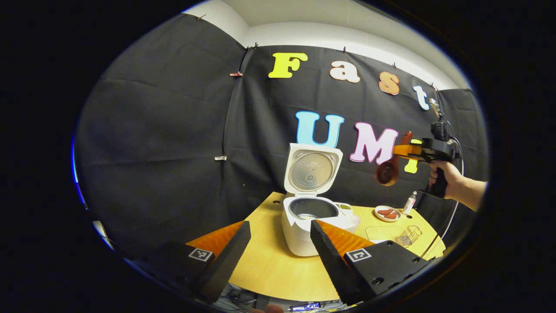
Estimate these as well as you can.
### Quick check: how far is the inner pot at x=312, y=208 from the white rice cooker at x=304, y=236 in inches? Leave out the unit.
10.9

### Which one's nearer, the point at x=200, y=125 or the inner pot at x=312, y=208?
inner pot at x=312, y=208

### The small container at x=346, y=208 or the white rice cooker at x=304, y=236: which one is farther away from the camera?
small container

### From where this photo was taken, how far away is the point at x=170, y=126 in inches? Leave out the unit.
20.8

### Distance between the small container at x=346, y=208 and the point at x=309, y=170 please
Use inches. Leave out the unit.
18.0

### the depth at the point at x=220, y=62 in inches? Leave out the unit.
27.1

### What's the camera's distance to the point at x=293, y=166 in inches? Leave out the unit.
22.0

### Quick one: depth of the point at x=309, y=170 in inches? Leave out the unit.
22.8

